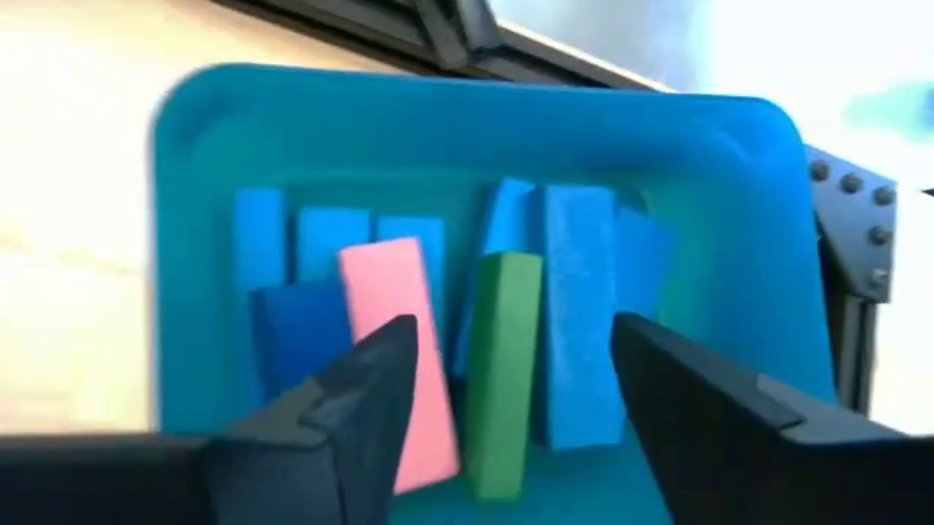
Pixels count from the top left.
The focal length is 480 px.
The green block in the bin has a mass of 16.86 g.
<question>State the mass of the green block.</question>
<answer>The green block has a mass of 16.86 g.</answer>
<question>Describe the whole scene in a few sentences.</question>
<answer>A blue plastic bin with rounded corners sits on a pale surface, with several blue blocks, one pink block and one green block inside. Two dark gripper fingers reach in from the bottom of the view. Dark metal framing and a bolted bracket can be seen beyond the bin.</answer>
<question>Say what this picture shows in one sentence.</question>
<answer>A blue bin holding blue, pink and green blocks is seen from above between the dark fingers of a gripper.</answer>
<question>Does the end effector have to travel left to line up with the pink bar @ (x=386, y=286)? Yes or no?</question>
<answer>yes</answer>
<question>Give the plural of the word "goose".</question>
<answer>Geese</answer>
